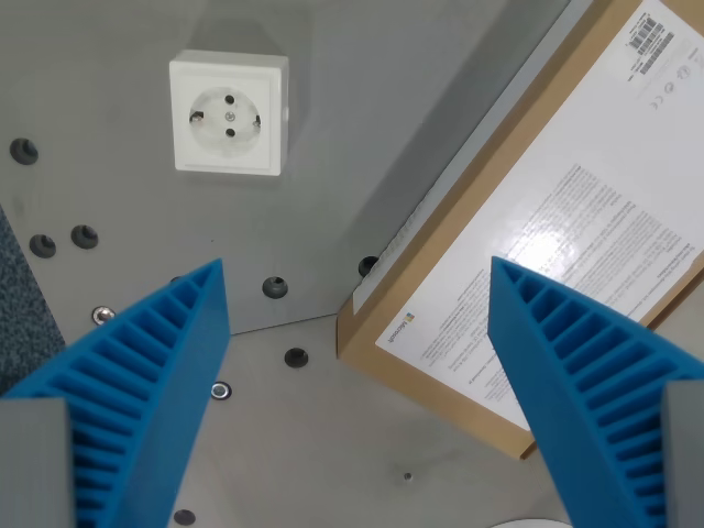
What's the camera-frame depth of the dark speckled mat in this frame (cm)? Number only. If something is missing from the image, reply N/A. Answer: 141.6
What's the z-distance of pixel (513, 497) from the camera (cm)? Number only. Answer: 56.5
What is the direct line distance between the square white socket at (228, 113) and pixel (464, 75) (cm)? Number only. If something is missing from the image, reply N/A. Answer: 14.8
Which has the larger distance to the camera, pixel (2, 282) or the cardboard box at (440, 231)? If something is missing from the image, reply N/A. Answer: pixel (2, 282)
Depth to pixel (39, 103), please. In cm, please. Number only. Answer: 41.9
